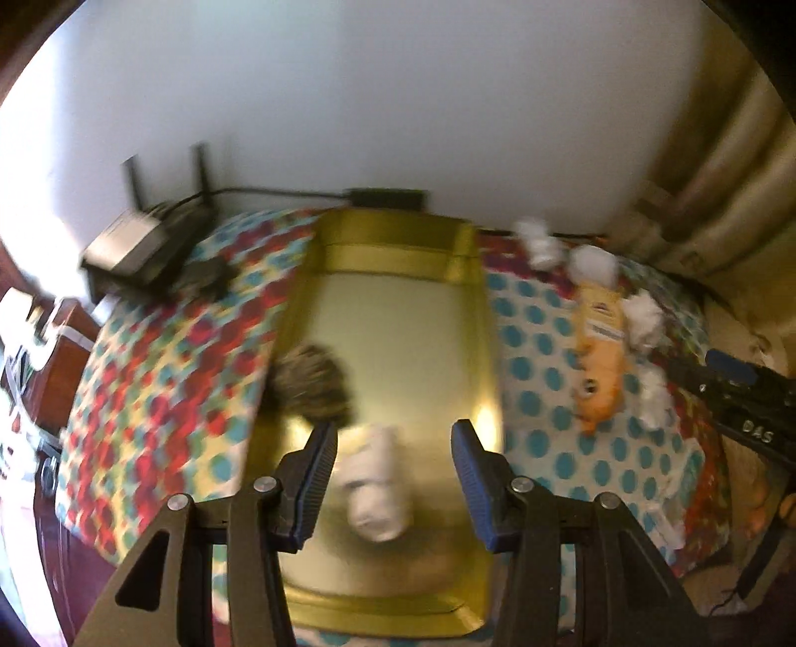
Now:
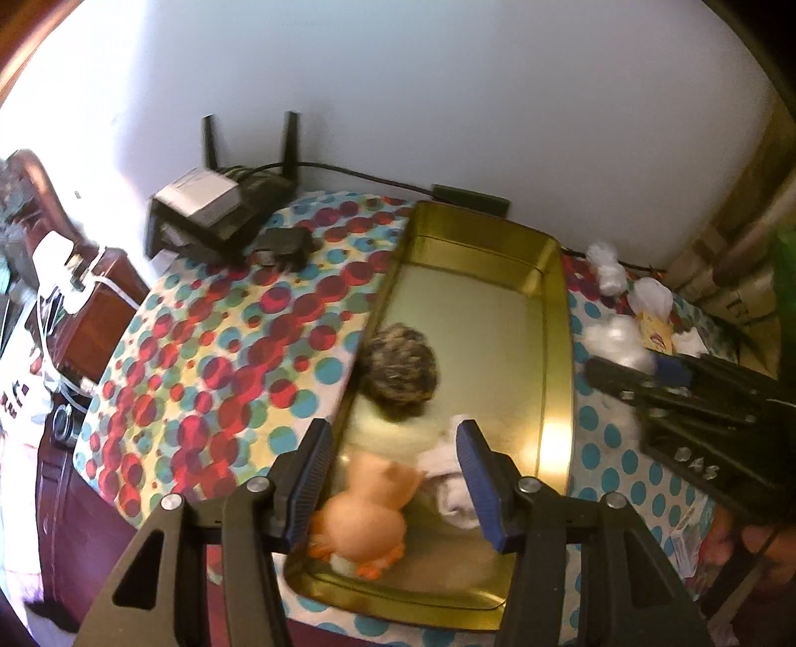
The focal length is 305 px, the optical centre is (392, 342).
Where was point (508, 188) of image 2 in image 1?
[424, 179]
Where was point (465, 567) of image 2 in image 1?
[414, 573]
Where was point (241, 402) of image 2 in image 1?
[181, 436]
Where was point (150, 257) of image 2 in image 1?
[96, 304]
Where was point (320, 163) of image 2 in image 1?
[236, 188]
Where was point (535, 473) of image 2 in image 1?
hidden
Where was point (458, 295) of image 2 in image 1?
[375, 298]
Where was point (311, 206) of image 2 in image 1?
[231, 232]
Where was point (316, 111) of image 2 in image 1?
[225, 138]
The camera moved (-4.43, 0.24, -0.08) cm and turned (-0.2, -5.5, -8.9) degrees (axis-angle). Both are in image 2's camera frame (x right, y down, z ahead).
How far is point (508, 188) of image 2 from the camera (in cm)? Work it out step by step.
Match in image 1: (424, 179)
Lens distortion: too large to triangulate
Depth ≈ 31.8 cm
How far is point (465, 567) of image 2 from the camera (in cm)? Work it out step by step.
Match in image 1: (414, 573)
Lens distortion: too large to triangulate
Depth ≈ 16.6 cm
